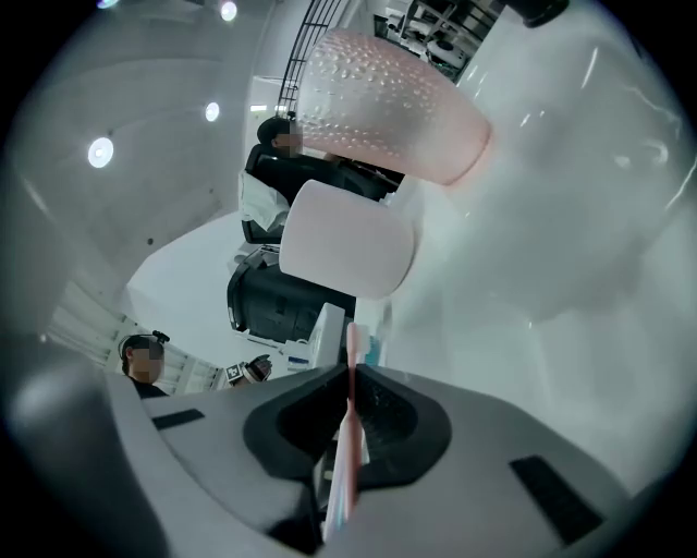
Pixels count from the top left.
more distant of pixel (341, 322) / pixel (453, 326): pixel (341, 322)
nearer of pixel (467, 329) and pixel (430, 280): pixel (467, 329)
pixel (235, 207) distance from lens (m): 5.028
